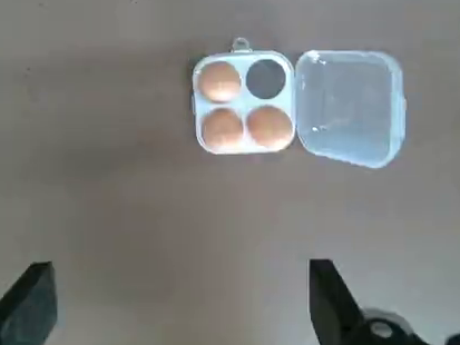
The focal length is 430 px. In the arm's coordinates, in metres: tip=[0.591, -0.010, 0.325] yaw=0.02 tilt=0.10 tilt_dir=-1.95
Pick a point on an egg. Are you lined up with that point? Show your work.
Egg: at (219, 79)
Spot straight below the gripper: (213, 105)
Error right in the image ~ 0.007 m
Error up in the image ~ 0.027 m
Image right, in the arm's axes = (cos(yaw), sin(yaw)) = (cos(0.02), sin(0.02)) = (1.000, 0.020)
Image up, in the arm's axes = (-sin(yaw), cos(yaw)) = (-0.020, 1.000)
Move = error right * image right + error up * image up = 0.007 * (1.000, 0.020) + 0.027 * (-0.020, 1.000) = (0.006, 0.027) m
New position = tip + move = (0.591, -0.010) + (0.006, 0.027) = (0.597, 0.017) m
Length of the move = sqrt(0.006**2 + 0.027**2) = 0.028 m
Lined up (within 0.02 m)? 0.028 >= 0.02, so no
